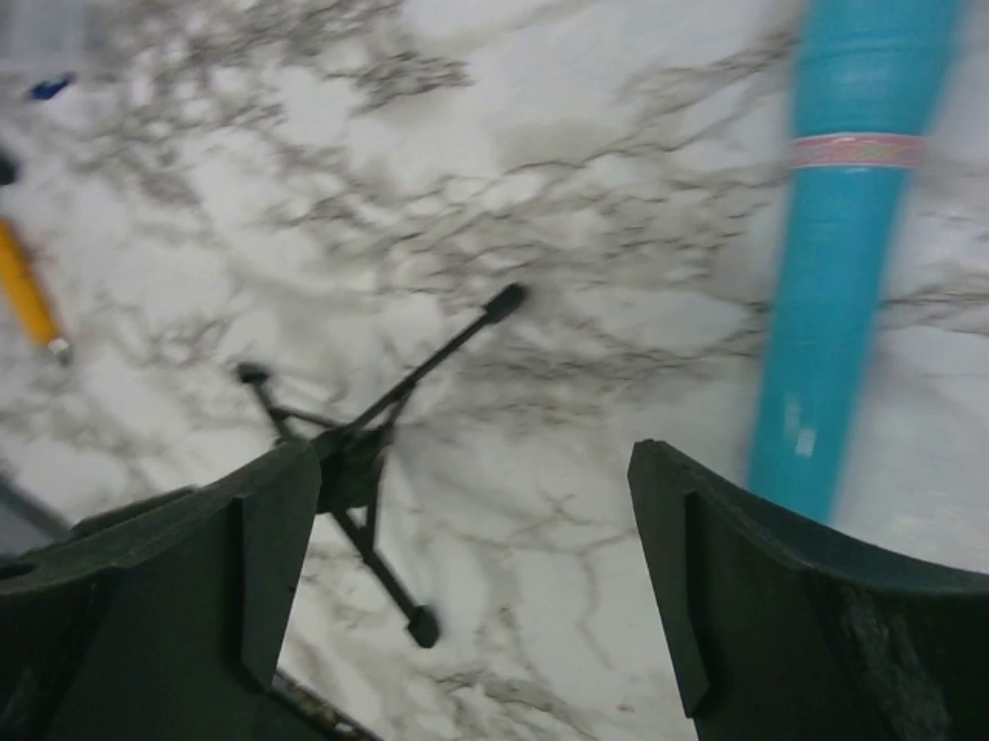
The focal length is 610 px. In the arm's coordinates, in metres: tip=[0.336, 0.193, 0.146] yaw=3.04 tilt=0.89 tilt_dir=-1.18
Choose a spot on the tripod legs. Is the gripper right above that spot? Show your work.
Tripod legs: pixel (365, 448)
Where the gripper would land: (636, 388)
Offset right in the picture: about -0.122 m
Offset up in the picture: about -0.032 m
Picture right, in the arm's axes = (cos(yaw), sin(yaw)) = (cos(3.04), sin(3.04)) = (-0.995, 0.101)
Picture up, in the arm's axes = (-sin(yaw), cos(yaw)) = (-0.101, -0.995)
Move = offset right * picture right + offset up * picture up = -0.122 * (-0.995, 0.101) + (-0.032) * (-0.101, -0.995) = (0.125, 0.020) m
Target = tip + move = (0.336, 0.193) + (0.125, 0.020) = (0.461, 0.213) m
Distance to move = sqrt(0.125^2 + 0.020^2) = 0.127 m
Lined up (within 0.02 m)? 0.127 >= 0.02, so no
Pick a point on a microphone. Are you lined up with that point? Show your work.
Microphone: pixel (842, 230)
Where the gripper would land: (636, 388)
Offset right in the picture: about 0.075 m
Offset up in the picture: about 0.059 m
Picture right, in the arm's axes = (cos(yaw), sin(yaw)) = (cos(3.04), sin(3.04)) = (-0.995, 0.101)
Picture up, in the arm's axes = (-sin(yaw), cos(yaw)) = (-0.101, -0.995)
Move = offset right * picture right + offset up * picture up = 0.075 * (-0.995, 0.101) + 0.059 * (-0.101, -0.995) = (-0.081, -0.051) m
Target = tip + move = (0.336, 0.193) + (-0.081, -0.051) = (0.255, 0.142) m
Distance to move = sqrt((-0.081)^2 + (-0.051)^2) = 0.096 m
Lined up (within 0.02 m)? 0.096 >= 0.02, so no
